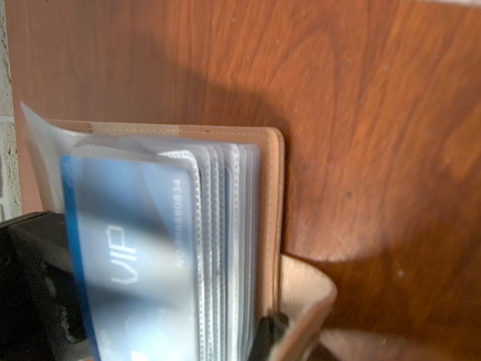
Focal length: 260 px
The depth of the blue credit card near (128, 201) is 8.4 centimeters.
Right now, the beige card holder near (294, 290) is 1.9 centimeters from the gripper tips.
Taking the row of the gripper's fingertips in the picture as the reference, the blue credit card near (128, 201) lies above it.
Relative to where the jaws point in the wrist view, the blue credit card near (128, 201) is 4.6 centimeters up.
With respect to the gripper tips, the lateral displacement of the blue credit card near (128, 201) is 4.8 centimeters left.
